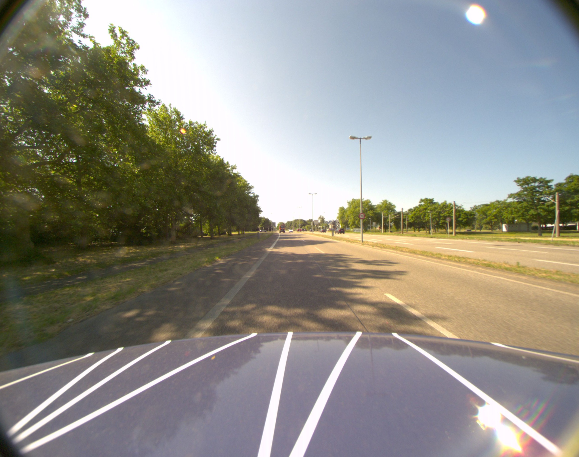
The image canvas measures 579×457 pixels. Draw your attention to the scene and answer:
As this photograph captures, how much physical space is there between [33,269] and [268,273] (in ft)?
44.1

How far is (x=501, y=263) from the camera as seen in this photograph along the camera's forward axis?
30.8 ft

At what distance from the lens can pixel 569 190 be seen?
126 feet

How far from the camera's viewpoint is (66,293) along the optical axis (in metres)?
6.34

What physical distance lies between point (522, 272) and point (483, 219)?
9284cm

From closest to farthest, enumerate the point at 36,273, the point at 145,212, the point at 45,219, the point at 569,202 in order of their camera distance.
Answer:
the point at 36,273
the point at 45,219
the point at 145,212
the point at 569,202

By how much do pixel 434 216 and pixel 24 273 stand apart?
6817 centimetres

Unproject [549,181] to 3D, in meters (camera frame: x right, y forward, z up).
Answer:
(49.18, 38.66, 9.42)

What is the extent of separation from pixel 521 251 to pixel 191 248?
27.1m

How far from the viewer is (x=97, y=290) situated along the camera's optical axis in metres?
6.42

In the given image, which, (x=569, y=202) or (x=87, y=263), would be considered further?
(x=569, y=202)

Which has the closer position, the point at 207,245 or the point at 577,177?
the point at 207,245

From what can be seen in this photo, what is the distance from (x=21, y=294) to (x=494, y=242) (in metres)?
33.4

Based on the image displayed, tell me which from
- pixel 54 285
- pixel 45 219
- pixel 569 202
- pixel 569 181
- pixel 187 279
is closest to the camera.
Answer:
pixel 187 279

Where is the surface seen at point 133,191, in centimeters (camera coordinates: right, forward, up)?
(-998, 1286, 246)

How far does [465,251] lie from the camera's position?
45.3ft

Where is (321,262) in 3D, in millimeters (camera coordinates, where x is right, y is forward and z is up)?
(1518, 9944, -1530)

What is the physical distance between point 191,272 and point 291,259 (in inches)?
193

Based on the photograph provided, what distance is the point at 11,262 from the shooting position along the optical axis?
13.2 meters

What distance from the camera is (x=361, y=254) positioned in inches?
483

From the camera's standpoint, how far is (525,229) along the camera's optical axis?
72.1 meters

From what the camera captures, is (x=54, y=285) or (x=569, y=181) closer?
(x=54, y=285)

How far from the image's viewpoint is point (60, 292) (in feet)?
20.8
